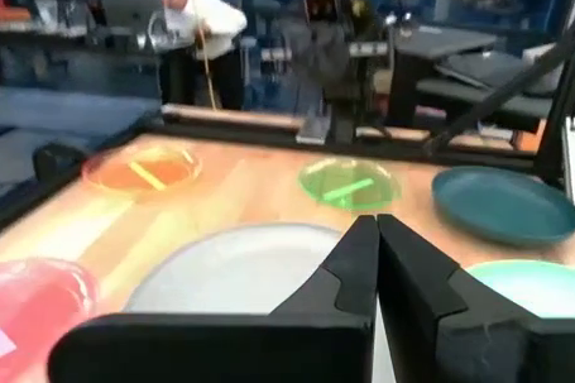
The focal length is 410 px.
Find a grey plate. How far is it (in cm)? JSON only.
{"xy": [234, 273], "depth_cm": 40.4}
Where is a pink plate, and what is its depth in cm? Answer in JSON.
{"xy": [4, 309], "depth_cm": 34.5}
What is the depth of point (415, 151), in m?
0.716
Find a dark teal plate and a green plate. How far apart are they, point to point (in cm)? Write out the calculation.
Dark teal plate: at (496, 201), depth ≈ 60.1 cm
Green plate: at (351, 185), depth ≈ 61.6 cm
Gap in the image plane ≈ 21.3 cm
Depth gap = 61.6 - 60.1 = 1.5 cm
Straight-line distance = √(gap in the image plane² + depth gap²) = √(21.3² + 1.5²) = 21.4 cm
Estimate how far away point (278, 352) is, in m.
0.035
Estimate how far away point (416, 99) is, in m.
1.037
